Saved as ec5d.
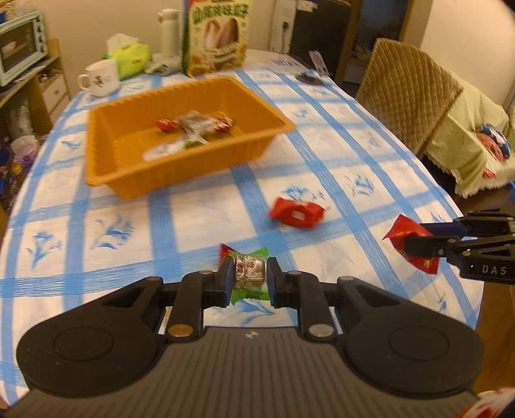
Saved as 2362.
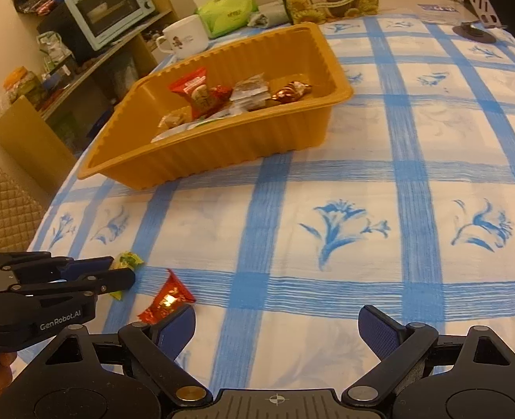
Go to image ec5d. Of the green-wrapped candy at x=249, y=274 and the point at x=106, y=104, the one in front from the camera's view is the green-wrapped candy at x=249, y=274.
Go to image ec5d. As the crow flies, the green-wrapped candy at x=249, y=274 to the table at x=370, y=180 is 31 centimeters.
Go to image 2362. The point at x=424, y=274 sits 17 centimeters from the camera.
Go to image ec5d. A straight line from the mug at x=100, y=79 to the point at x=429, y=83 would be 107 centimeters long.
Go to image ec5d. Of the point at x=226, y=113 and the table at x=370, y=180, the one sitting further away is the point at x=226, y=113.
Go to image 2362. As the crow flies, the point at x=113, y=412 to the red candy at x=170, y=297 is 16 centimeters.
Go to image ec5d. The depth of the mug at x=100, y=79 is 44 centimeters.
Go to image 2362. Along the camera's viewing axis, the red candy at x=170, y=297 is 20 centimeters out.
